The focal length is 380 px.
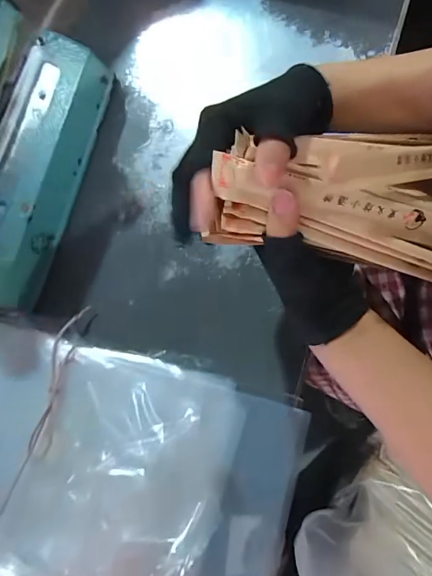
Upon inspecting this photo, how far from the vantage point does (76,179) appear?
1.591 feet

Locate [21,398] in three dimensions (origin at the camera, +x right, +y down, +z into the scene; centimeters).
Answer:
(-18.0, 9.6, 46.1)

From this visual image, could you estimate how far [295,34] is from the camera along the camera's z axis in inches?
17.46

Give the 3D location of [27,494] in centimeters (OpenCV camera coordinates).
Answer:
(-16.0, 17.7, 44.4)

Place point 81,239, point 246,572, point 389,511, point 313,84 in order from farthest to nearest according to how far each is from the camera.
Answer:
1. point 389,511
2. point 81,239
3. point 246,572
4. point 313,84

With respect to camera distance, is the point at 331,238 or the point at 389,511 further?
the point at 389,511

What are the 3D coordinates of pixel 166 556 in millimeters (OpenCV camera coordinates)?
(-30, 221, 397)

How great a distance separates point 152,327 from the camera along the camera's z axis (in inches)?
18.16

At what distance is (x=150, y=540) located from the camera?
0.401m

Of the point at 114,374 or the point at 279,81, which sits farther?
the point at 114,374

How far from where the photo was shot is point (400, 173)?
0.262 metres

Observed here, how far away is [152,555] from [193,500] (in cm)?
4.8

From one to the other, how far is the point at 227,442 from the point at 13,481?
0.202 meters

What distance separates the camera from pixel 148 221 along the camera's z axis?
47.4cm

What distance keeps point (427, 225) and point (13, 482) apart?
0.452 m

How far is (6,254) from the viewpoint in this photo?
0.428m

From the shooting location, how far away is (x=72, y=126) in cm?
46.4

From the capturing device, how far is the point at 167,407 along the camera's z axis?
16.77 inches

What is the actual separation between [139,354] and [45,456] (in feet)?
0.373

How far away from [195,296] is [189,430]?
135 millimetres

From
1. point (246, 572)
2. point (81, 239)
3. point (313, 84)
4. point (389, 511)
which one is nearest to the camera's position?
point (313, 84)

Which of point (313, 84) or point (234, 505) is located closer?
point (313, 84)
